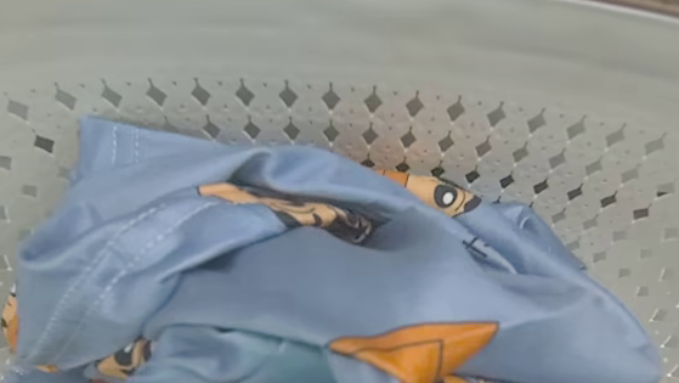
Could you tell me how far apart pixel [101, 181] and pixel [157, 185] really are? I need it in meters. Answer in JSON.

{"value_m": 0.015}

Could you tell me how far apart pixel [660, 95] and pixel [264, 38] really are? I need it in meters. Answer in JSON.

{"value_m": 0.106}

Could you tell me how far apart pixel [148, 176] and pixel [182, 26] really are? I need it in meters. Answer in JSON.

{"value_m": 0.038}

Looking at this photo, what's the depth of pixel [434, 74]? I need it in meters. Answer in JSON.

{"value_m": 0.170}

